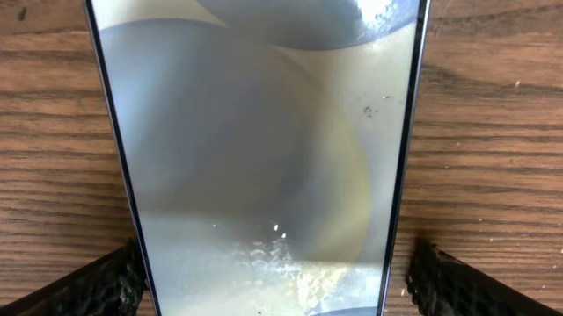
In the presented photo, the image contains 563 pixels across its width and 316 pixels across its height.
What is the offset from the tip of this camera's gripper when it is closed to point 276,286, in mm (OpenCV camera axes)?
(-1, 7, -5)

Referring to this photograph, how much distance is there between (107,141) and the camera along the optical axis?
83 mm

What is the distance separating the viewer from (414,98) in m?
0.08

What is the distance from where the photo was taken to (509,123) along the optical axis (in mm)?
79

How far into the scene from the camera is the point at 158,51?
0.221 ft

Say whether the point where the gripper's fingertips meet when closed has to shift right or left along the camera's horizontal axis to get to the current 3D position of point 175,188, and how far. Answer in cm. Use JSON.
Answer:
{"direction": "left", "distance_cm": 2.9}

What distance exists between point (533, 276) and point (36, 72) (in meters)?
0.17

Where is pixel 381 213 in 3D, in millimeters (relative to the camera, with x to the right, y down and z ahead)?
(28, 16, 81)

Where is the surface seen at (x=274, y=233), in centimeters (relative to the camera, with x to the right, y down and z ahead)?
(-0.2, 2.2, 8.4)

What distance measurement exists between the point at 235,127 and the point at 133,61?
0.03 m

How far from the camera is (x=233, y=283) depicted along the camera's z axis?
0.09 meters

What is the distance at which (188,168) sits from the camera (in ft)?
0.26

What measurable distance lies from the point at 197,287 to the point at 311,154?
0.189ft

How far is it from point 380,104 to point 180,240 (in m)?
0.07

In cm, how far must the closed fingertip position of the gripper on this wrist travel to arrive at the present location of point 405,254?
4.2

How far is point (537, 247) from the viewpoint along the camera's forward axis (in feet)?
0.31

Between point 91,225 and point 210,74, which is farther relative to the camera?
point 91,225

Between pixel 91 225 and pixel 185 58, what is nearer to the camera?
pixel 185 58

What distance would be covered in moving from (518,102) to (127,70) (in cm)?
10.2

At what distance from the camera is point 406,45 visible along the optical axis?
2.54 inches

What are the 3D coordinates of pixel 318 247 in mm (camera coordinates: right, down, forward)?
(11, 27, 85)

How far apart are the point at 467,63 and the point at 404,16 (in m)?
0.03

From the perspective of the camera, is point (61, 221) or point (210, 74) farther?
point (61, 221)

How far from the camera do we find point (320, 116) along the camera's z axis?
0.07 metres
